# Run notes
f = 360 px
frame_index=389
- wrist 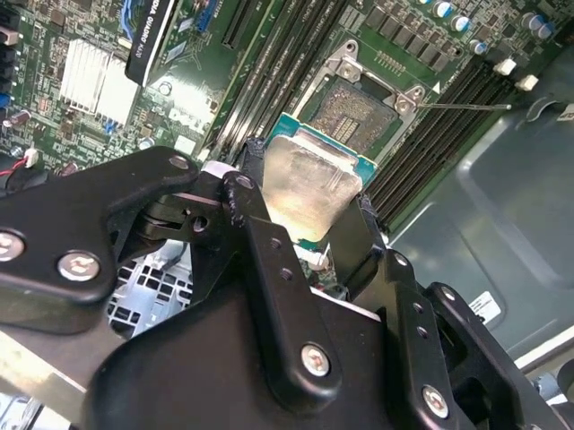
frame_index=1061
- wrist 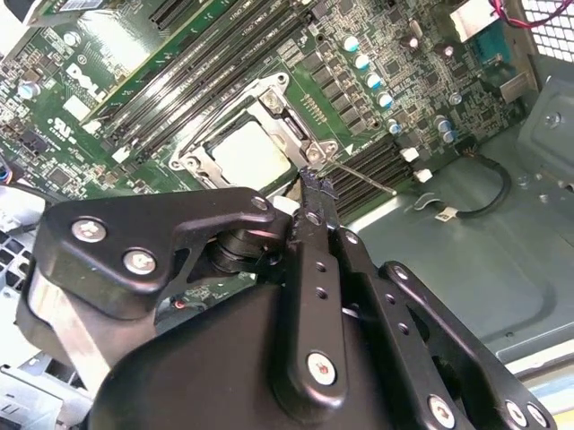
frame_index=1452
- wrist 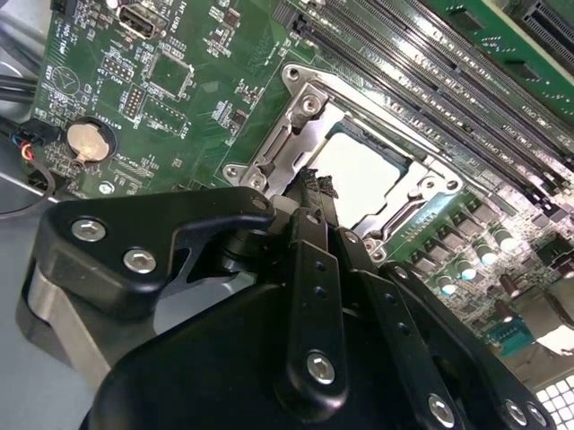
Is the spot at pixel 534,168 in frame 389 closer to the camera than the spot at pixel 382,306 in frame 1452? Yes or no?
No.
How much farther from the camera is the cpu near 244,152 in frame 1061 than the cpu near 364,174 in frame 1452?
71 millimetres.
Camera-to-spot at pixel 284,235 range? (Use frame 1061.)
114 millimetres.
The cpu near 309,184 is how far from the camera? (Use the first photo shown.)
144 millimetres.
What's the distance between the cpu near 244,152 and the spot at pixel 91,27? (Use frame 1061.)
112 millimetres.
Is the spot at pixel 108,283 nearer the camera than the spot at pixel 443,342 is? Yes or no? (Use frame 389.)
Yes.
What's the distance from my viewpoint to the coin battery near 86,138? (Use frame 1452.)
167 millimetres.
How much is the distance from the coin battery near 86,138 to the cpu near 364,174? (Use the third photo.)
132 millimetres.
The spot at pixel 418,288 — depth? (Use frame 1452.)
113 millimetres.
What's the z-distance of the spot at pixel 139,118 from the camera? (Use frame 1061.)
227 millimetres.
